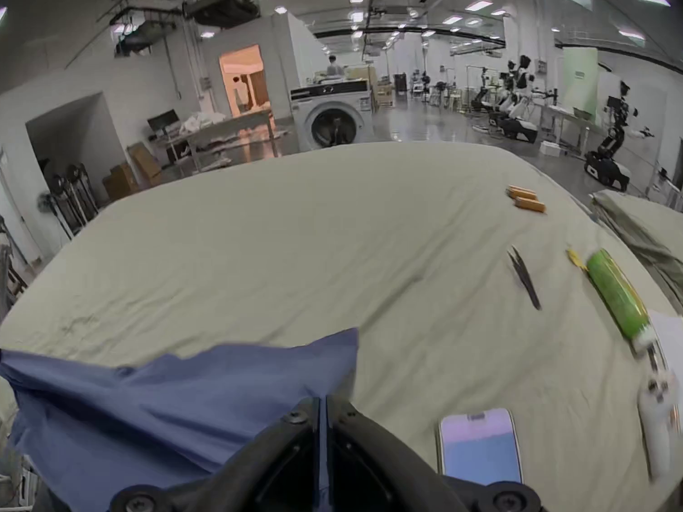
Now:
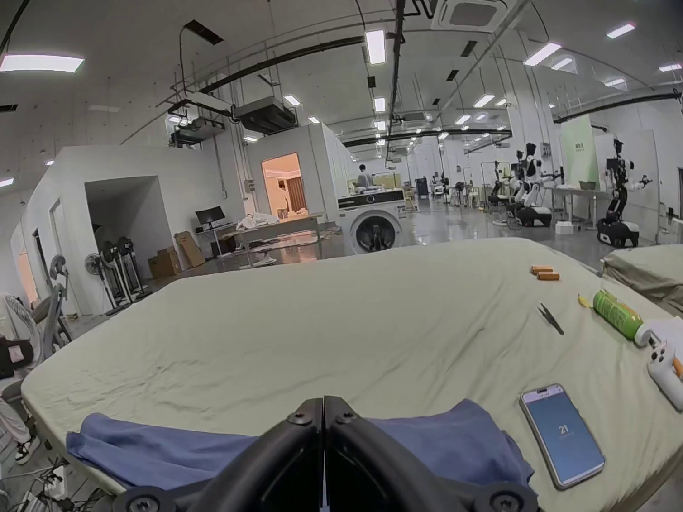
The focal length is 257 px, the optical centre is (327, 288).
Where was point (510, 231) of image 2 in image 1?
[491, 139]
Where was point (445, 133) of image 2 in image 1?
[431, 32]
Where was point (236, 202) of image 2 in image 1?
[192, 102]
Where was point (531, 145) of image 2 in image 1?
[525, 59]
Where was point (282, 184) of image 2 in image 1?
[243, 78]
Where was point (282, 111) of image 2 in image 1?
[241, 3]
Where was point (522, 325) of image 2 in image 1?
[481, 280]
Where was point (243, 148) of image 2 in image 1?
[198, 45]
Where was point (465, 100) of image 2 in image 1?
[458, 2]
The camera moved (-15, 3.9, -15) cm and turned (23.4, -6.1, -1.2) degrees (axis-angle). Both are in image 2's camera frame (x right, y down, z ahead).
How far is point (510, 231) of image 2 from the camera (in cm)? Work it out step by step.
Match in image 1: (491, 139)
Lens distortion: too large to triangulate
Depth by eye ≈ 364.0 cm
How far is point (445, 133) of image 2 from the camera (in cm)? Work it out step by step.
Match in image 1: (431, 32)
Lens distortion: too large to triangulate
Depth by eye ≈ 696.4 cm
